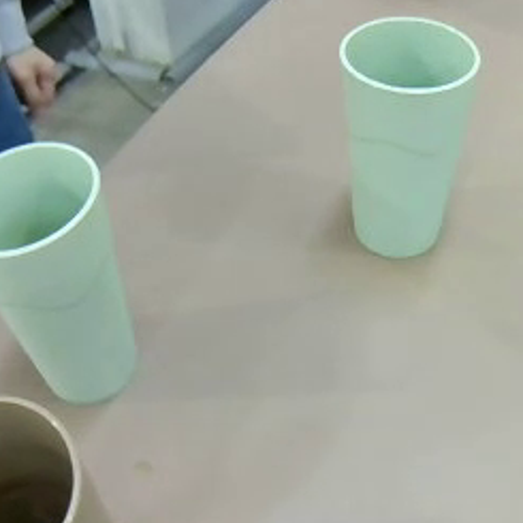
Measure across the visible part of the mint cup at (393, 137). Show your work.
Real size ≈ 7.4 cm
Opposite edges: (349, 137), (464, 137)
Size in the image = 464 - 349 = 115 px
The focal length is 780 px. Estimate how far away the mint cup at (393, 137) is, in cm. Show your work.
Distance from the camera = focal length × real size / size in the image = 780 × 7.4 / 115 = 50.2 cm
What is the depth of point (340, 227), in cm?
59.0
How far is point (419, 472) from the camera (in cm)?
47.3
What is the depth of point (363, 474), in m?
0.47
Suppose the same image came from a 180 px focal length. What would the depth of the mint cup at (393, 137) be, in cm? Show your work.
Distance from the camera = focal length × real size / size in the image = 180 × 7.4 / 115 = 11.6 cm
